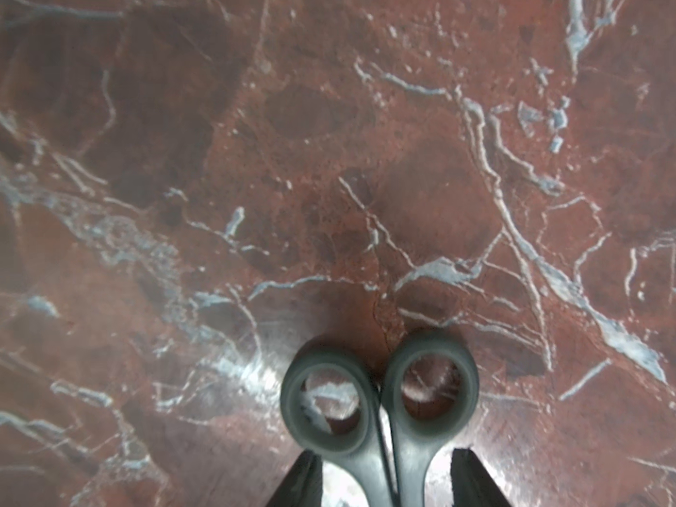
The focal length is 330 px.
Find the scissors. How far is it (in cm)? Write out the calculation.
Location: (355, 450)
Edge pixels: (280, 406), (433, 456)
Size in the image = √((433 - 280)² + (456 - 406)²) = 161 px
Real size ≈ 5.2 cm
Depth = focal length × real size / size in the image = 330 × 5.2 / 161 = 10.7 cm
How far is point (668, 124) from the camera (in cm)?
10.1
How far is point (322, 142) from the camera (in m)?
0.10
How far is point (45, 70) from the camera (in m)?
0.09
